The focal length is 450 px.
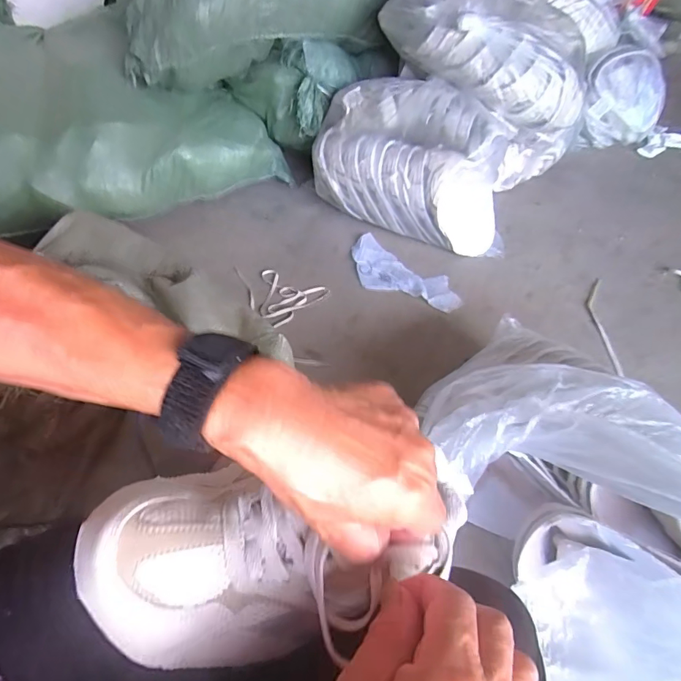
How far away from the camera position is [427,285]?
0.974 meters

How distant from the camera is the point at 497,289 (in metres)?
0.956

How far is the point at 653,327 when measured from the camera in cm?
84.7

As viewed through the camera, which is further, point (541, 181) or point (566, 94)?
point (541, 181)

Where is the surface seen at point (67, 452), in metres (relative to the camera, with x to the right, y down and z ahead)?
(-0.358, 0.147, 0.589)

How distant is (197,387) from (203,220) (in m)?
1.100

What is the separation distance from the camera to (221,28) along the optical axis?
1027 mm

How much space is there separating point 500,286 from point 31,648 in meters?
0.931

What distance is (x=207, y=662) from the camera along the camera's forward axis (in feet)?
0.813

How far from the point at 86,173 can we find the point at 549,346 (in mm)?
1098

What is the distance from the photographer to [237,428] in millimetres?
191

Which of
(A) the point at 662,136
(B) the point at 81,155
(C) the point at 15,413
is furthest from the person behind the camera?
(A) the point at 662,136

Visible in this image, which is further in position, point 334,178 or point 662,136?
point 662,136

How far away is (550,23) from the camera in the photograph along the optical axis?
901 mm

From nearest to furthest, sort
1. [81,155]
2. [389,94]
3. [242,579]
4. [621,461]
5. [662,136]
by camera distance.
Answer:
[242,579] → [621,461] → [389,94] → [81,155] → [662,136]

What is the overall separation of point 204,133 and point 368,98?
0.443 m

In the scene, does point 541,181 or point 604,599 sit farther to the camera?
point 541,181

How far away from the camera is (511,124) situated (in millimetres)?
932

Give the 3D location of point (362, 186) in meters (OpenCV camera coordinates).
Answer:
(0.052, -0.357, 1.039)

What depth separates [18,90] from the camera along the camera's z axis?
1.236m

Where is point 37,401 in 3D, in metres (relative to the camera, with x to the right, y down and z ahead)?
(-0.398, 0.080, 0.589)

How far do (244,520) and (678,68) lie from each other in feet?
6.456

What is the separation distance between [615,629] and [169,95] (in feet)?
4.420
